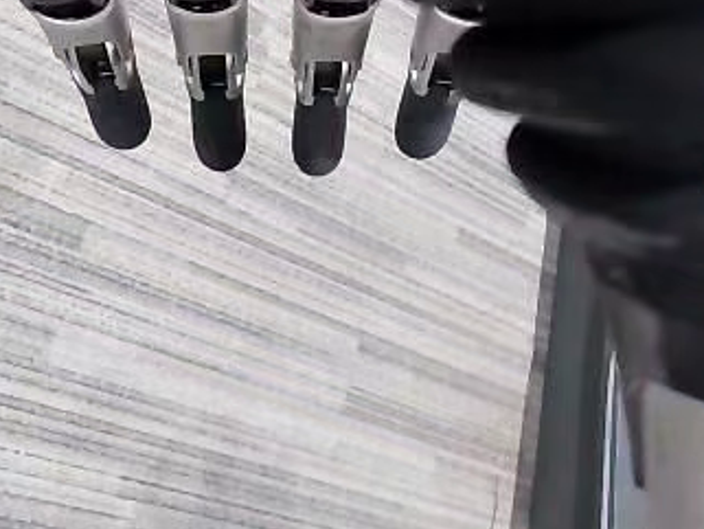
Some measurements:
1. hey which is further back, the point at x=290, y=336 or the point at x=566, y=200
the point at x=290, y=336
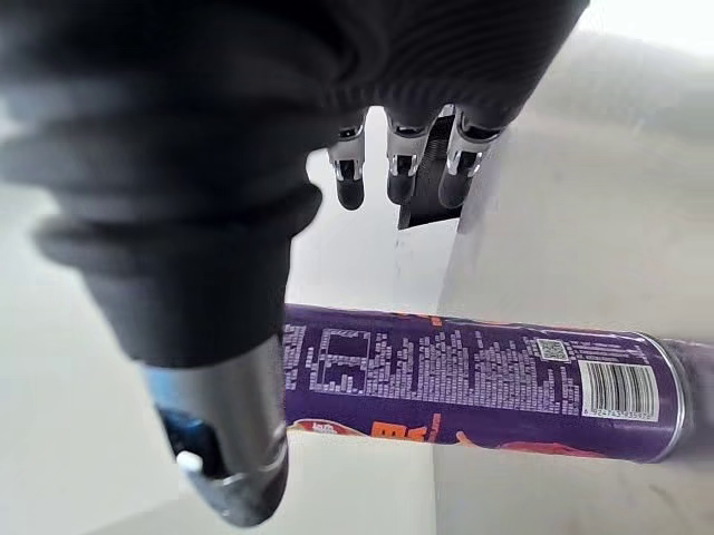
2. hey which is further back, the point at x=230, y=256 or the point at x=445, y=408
the point at x=445, y=408
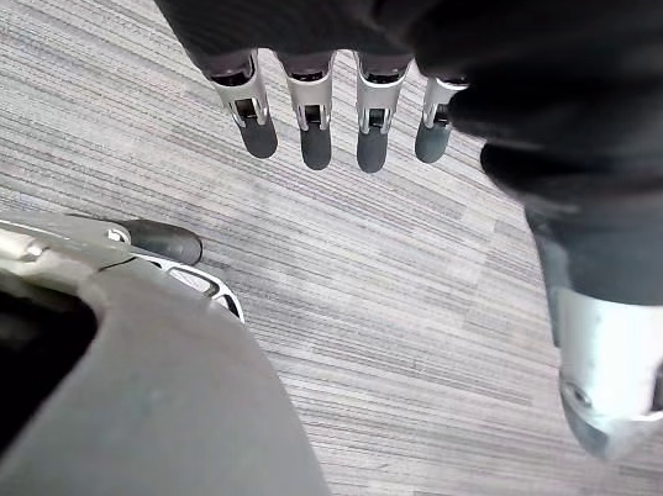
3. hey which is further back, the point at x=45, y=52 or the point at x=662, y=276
the point at x=45, y=52
